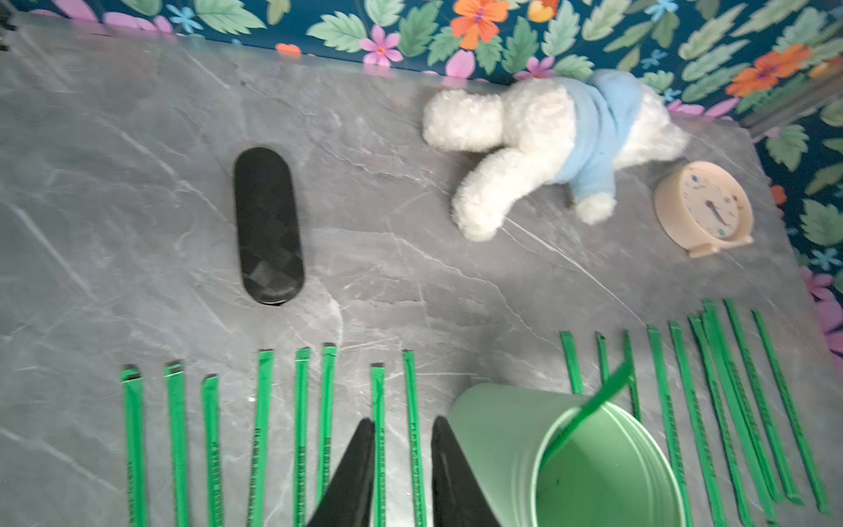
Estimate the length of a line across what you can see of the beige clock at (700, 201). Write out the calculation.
Actual size ~ 13.2 cm
Edges: (690, 163), (715, 253)
Size in pixels = sqrt((715 - 690)**2 + (253 - 163)**2) = 93 px
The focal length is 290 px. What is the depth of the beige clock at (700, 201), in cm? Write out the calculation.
Distance = focal length * actual size / size in pixels = 290 * 13.2 / 93 = 41.2 cm
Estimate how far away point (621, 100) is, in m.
0.332
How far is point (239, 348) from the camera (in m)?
0.296
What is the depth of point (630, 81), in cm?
33.2
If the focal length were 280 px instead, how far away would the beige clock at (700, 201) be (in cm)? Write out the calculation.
Distance = focal length * actual size / size in pixels = 280 * 13.2 / 93 = 39.7 cm
